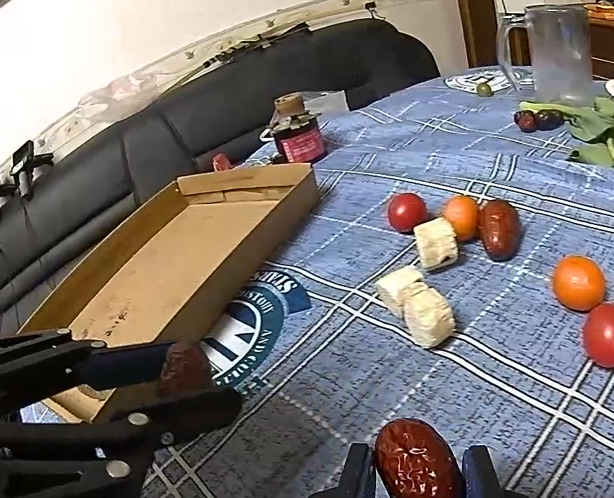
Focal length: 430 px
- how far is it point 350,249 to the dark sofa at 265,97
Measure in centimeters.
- 108.8 cm or so.
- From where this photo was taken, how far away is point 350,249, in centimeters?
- Approximately 33.1 cm.
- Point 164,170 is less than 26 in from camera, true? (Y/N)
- N
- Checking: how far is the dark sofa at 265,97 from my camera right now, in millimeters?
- 1293 mm.
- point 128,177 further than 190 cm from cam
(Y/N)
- N
